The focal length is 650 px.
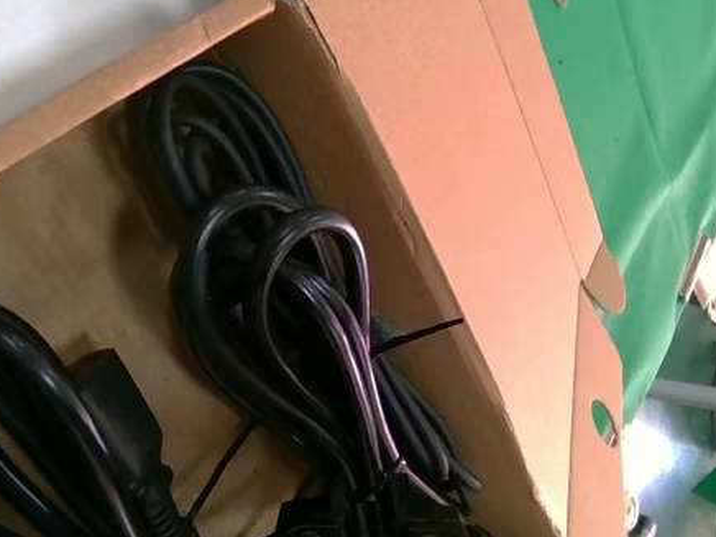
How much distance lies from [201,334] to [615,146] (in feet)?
1.190

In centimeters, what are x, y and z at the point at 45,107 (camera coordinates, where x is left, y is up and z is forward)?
(5.7, 2.9, 11.4)

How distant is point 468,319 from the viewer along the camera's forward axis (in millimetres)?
213

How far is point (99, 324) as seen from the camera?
0.177 m

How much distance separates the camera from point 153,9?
18.8cm

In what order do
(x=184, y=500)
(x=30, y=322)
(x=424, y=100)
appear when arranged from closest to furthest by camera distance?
1. (x=30, y=322)
2. (x=184, y=500)
3. (x=424, y=100)

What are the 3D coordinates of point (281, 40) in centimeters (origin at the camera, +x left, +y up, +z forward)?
(2.0, 6.0, 16.7)

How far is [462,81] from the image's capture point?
265mm

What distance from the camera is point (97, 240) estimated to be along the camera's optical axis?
177mm

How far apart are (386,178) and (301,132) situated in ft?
0.091

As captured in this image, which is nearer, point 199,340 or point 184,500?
point 199,340

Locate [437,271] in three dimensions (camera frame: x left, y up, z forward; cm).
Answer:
(-2.4, -0.1, 19.7)

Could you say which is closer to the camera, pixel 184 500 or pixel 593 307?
pixel 184 500

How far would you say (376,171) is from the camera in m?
0.181

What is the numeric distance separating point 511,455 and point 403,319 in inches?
2.68

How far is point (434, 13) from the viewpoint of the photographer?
9.83 inches

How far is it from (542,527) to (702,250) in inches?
15.81

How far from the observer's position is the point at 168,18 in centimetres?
19.2

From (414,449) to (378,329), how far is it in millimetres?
39

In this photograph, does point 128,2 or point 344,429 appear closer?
point 344,429

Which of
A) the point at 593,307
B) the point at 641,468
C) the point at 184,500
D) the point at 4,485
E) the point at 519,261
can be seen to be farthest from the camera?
the point at 641,468

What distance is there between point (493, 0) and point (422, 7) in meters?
0.095

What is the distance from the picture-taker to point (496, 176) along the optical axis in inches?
11.18
